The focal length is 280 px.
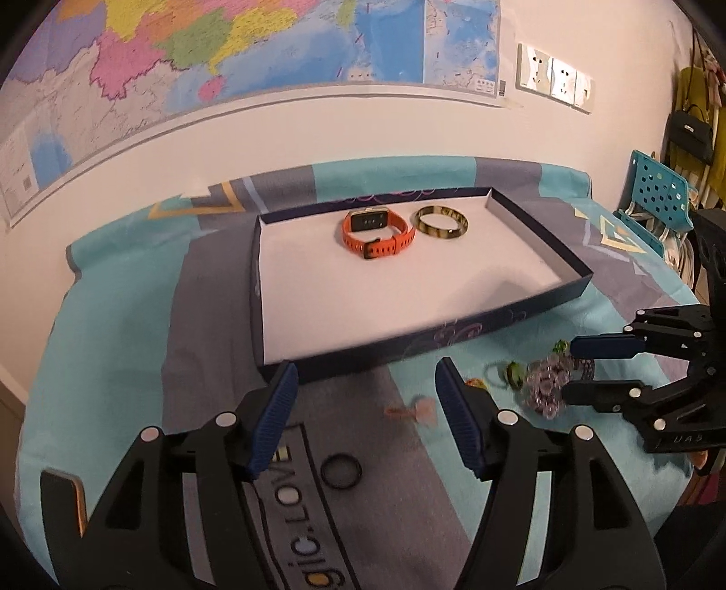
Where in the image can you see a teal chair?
[658,191]

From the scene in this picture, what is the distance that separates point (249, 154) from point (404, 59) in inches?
9.55

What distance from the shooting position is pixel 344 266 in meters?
0.252

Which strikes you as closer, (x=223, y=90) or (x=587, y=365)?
(x=587, y=365)

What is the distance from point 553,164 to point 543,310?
437mm

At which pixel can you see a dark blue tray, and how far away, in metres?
(454,338), 0.184 metres

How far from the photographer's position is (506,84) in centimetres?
31.5

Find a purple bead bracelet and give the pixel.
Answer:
(547, 386)

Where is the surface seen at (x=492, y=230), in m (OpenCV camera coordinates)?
(0.153, -0.075, 0.304)

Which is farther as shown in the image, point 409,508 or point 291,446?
point 291,446

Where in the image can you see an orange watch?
(378, 232)

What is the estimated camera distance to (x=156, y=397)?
0.152 m

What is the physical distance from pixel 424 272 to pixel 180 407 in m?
0.228

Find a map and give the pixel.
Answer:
(227, 46)

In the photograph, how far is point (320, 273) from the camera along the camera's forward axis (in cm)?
24.6

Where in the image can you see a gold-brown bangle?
(441, 221)

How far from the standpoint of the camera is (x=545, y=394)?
0.147 metres

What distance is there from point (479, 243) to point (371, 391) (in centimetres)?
20.4

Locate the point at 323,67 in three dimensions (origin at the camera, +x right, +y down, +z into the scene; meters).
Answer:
(-0.052, -0.278, 0.258)

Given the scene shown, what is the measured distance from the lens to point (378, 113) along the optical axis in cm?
32.0

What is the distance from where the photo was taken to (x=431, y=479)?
0.127 m

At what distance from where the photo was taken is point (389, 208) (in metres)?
0.307

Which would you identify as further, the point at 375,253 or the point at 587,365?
the point at 375,253
